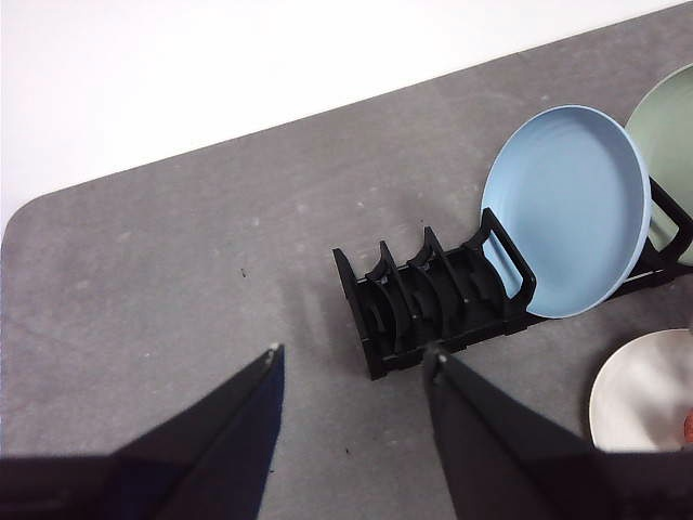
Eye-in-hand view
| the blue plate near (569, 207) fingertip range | 41.6 centimeters |
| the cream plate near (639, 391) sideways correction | Right 26.2 centimeters |
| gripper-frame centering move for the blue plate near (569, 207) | Right 20.9 centimeters, then down 4.8 centimeters |
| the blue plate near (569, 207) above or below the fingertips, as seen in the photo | Above |
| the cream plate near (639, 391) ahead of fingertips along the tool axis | 26.9 centimeters |
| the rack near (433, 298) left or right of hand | Right |
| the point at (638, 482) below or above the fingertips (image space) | Below |
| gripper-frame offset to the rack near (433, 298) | Right 8.6 centimeters, then down 15.3 centimeters, then forward 37.1 centimeters |
